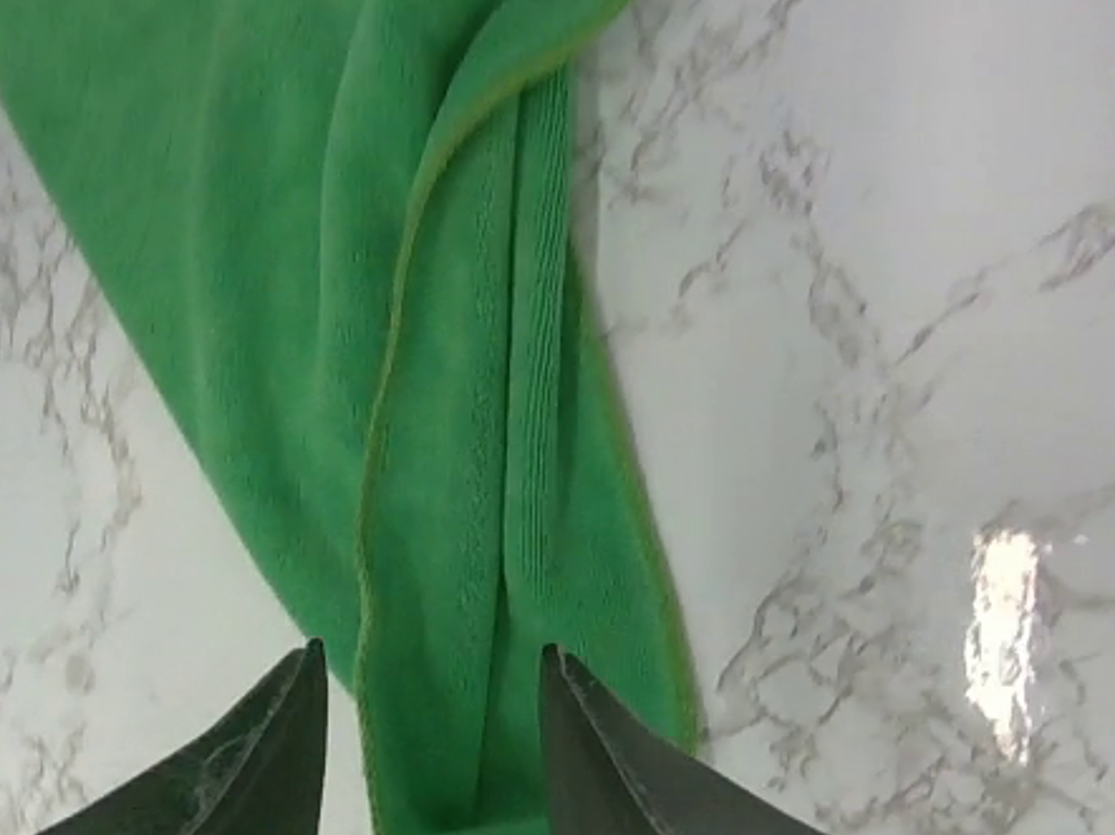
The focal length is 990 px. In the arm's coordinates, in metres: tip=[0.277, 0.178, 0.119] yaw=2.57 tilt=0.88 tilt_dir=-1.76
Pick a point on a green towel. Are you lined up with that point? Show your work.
Green towel: at (298, 132)
Where the gripper would land if lowered vertically: (605, 596)
Offset right in the picture ≈ -0.078 m
Offset up in the picture ≈ 0.120 m
Picture right, in the arm's axes = (cos(yaw), sin(yaw)) = (cos(2.57), sin(2.57)) = (-0.841, 0.541)
Picture up, in the arm's axes = (-sin(yaw), cos(yaw)) = (-0.541, -0.841)
Move = offset right × picture right + offset up × picture up = -0.078 × (-0.841, 0.541) + 0.120 × (-0.541, -0.841) = (0.001, -0.143) m
Target = tip + move = (0.277, 0.178) + (0.001, -0.143) = (0.278, 0.035) m
Length of the move = √(0.001² + (-0.143)²) = 0.143 m
Lined up (within 0.02 m)? 0.143 ≥ 0.02, so no
